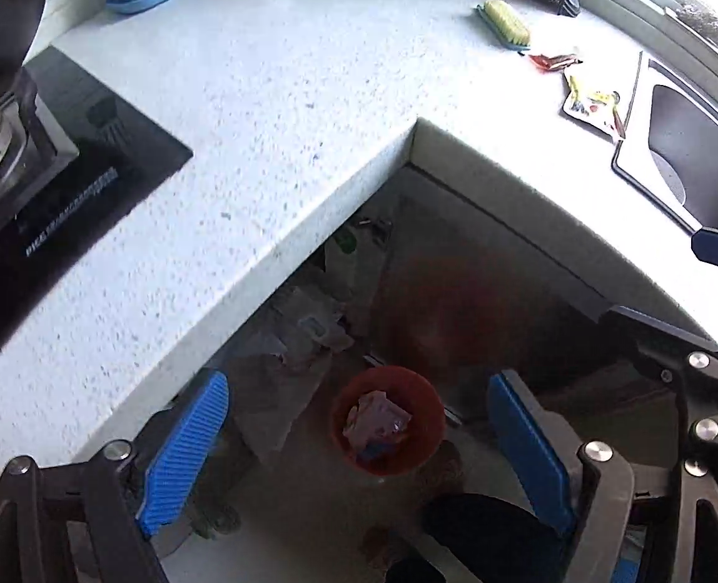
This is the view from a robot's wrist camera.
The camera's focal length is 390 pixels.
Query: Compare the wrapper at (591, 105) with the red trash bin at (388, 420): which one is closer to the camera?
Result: the wrapper
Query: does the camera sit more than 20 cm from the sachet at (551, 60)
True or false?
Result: true
